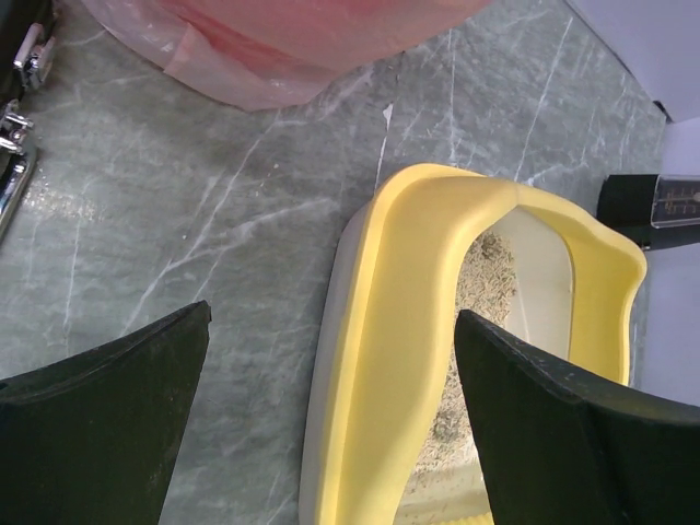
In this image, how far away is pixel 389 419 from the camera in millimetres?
265

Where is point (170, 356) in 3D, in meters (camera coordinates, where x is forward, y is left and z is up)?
(0.117, 0.049, -0.025)

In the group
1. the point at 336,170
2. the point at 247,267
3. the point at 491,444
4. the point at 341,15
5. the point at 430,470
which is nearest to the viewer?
the point at 491,444

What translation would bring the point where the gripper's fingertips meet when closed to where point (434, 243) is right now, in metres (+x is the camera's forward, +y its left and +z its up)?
(0.120, -0.060, 0.031)

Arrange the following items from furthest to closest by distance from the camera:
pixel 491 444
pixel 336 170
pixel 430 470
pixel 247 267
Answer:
pixel 430 470 → pixel 336 170 → pixel 247 267 → pixel 491 444

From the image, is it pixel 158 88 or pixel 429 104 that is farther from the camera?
pixel 429 104

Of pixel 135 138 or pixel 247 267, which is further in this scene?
pixel 247 267

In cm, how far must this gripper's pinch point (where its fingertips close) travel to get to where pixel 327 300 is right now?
21.3

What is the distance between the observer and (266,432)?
1.132 feet

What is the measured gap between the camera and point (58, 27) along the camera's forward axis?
27.3cm

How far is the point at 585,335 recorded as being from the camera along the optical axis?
420mm

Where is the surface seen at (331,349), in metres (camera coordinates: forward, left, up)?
(0.326, 0.013, -0.064)

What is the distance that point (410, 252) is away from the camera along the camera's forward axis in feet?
0.925

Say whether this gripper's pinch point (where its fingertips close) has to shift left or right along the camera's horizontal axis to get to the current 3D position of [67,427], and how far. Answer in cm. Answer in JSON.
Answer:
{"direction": "left", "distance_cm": 4.4}

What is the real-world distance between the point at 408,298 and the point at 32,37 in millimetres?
252

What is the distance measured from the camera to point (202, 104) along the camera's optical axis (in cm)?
32.3

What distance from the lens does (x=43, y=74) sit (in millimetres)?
240

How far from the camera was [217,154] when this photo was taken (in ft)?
1.076

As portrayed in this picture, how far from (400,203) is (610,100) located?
1.854 feet

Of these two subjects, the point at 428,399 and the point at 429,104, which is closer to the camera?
the point at 428,399

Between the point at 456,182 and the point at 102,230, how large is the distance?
24.4cm

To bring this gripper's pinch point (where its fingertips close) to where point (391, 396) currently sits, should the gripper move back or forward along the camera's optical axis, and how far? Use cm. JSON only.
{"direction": "forward", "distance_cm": 11.8}

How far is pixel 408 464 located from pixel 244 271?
7.23 inches

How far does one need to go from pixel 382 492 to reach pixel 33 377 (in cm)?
23.1

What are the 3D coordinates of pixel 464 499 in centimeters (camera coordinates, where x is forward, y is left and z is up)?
(46.0, -12.5, -25.4)

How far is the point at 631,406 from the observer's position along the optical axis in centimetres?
6.7

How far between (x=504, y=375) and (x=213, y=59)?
0.875 ft
